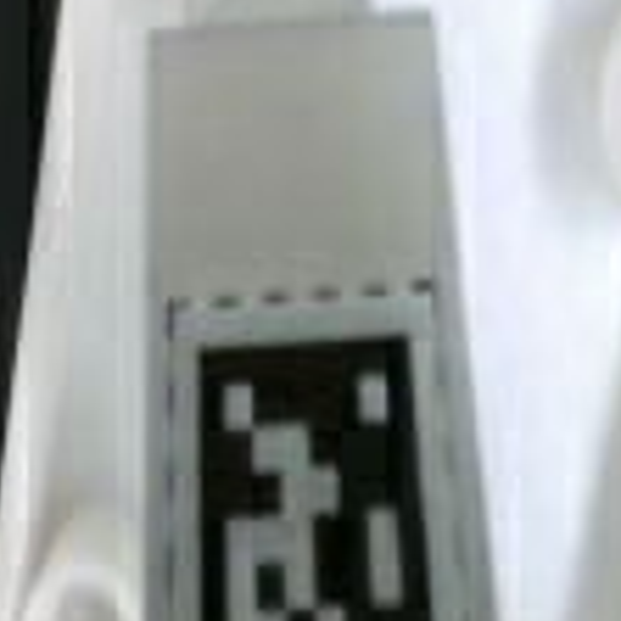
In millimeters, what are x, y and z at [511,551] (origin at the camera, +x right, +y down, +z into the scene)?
(54, 36, 239)

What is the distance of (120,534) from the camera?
0.720 feet

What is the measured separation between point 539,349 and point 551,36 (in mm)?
45

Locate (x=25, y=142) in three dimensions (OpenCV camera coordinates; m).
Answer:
(-0.074, -0.024, 0.226)

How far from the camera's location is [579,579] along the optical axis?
0.240 m

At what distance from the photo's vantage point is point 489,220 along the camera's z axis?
0.751 feet

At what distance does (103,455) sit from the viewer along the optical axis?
9.03 inches

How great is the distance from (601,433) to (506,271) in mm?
35

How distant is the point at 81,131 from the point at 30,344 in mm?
30

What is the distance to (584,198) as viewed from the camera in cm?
22.8

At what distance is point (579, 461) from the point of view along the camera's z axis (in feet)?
0.775

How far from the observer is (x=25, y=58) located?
0.224m

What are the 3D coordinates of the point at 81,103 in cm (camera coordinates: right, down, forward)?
(-5.3, -2.7, 20.5)

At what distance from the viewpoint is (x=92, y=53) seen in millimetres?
209

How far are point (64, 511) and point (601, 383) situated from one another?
0.141 meters

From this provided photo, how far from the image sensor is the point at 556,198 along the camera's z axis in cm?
22.8
